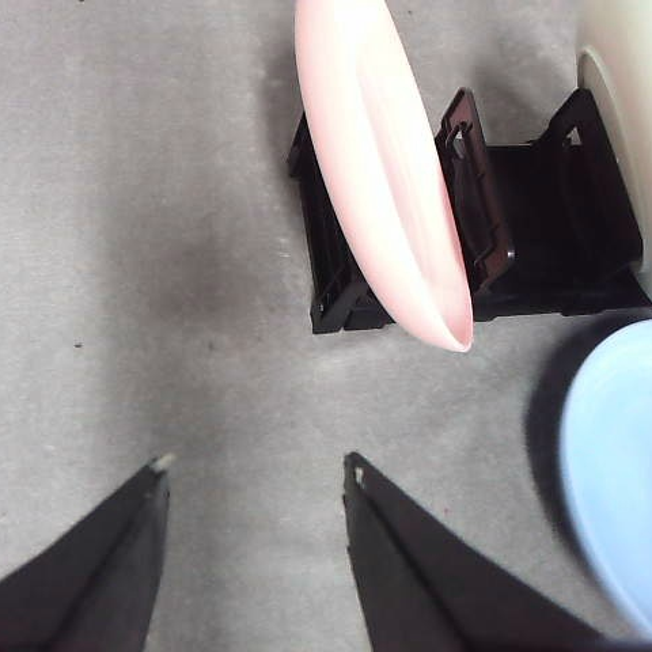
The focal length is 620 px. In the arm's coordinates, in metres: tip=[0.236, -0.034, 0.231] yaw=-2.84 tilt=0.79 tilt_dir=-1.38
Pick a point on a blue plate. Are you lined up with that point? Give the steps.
Blue plate: pixel (622, 408)
Spot straight below the gripper: (212, 555)
Error right in the image: about 0.240 m
Error up in the image: about 0.084 m
Image right, in the arm's axes = (cos(yaw), sin(yaw)) = (cos(-2.84), sin(-2.84)) = (-0.955, -0.297)
Image up, in the arm's axes = (-sin(yaw), cos(yaw)) = (0.297, -0.955)
Move = error right * image right + error up * image up = 0.240 * (-0.955, -0.297) + 0.084 * (0.297, -0.955) = (-0.204, -0.151) m
Goal = tip + move = (0.236, -0.034) + (-0.204, -0.151) = (0.032, -0.185) m
Length of the move = sqrt((-0.204)^2 + (-0.151)^2) = 0.254 m
Lined up (within 0.02 m)? 0.254 >= 0.02, so no
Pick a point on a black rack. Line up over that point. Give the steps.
Black rack: pixel (550, 238)
Spot straight below the gripper: (212, 555)
Error right in the image: about 0.203 m
Error up in the image: about 0.185 m
Image right, in the arm's axes = (cos(yaw), sin(yaw)) = (cos(-2.84), sin(-2.84)) = (-0.955, -0.297)
Image up, in the arm's axes = (-sin(yaw), cos(yaw)) = (0.297, -0.955)
Move = error right * image right + error up * image up = 0.203 * (-0.955, -0.297) + 0.185 * (0.297, -0.955) = (-0.139, -0.237) m
Goal = tip + move = (0.236, -0.034) + (-0.139, -0.237) = (0.097, -0.271) m
Length of the move = sqrt((-0.139)^2 + (-0.237)^2) = 0.275 m
Lined up already (within 0.02 m)? 0.275 >= 0.02, so no
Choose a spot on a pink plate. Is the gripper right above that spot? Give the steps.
Pink plate: pixel (360, 94)
Spot straight below the gripper: (212, 555)
Error right in the image: about 0.042 m
Error up in the image: about 0.147 m
Image right, in the arm's axes = (cos(yaw), sin(yaw)) = (cos(-2.84), sin(-2.84)) = (-0.955, -0.297)
Image up, in the arm's axes = (-sin(yaw), cos(yaw)) = (0.297, -0.955)
Move = error right * image right + error up * image up = 0.042 * (-0.955, -0.297) + 0.147 * (0.297, -0.955) = (0.004, -0.153) m
Goal = tip + move = (0.236, -0.034) + (0.004, -0.153) = (0.240, -0.187) m
Length of the move = sqrt(0.004^2 + (-0.153)^2) = 0.153 m
Lined up (within 0.02 m)? 0.153 >= 0.02, so no
